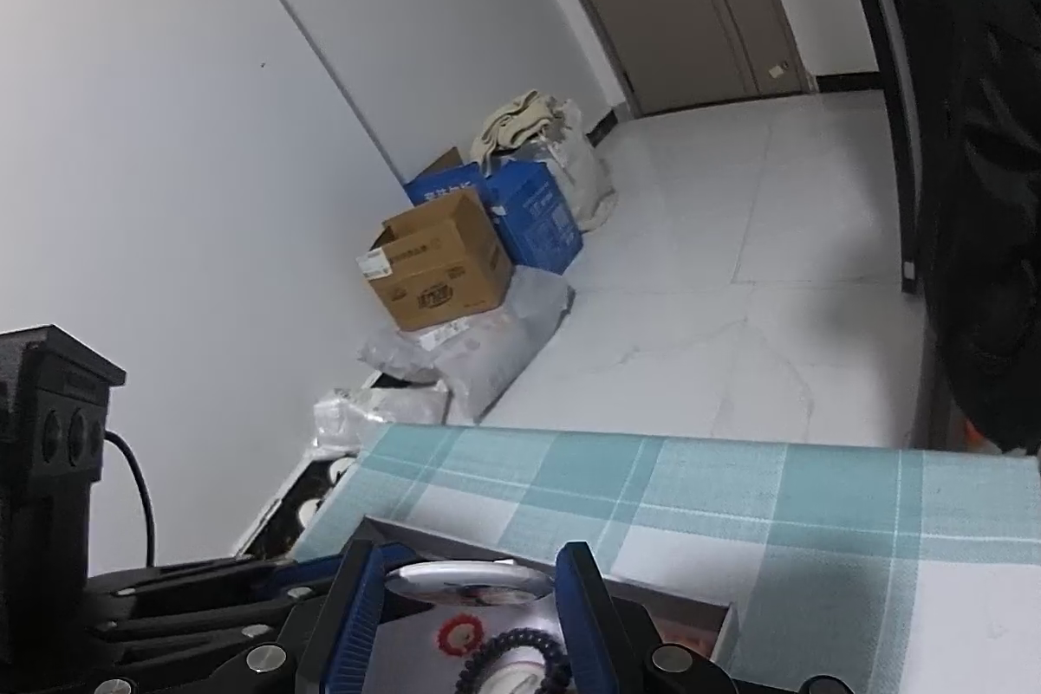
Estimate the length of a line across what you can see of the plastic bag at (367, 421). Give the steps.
Physical size: about 28.0 cm
Edges: (315, 424), (444, 418)
Size in the image = sqrt((444 - 315)^2 + (424 - 418)^2) = 129 px
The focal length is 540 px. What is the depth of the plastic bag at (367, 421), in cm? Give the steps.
Depth = focal length * physical size / size in the image = 540 * 28.0 / 129 = 117.2 cm
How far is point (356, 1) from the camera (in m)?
1.093
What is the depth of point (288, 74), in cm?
99.5
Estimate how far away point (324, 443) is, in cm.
113.5
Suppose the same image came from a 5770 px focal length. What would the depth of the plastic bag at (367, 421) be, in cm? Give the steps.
Depth = focal length * physical size / size in the image = 5770 * 28.0 / 129 = 1252.4 cm
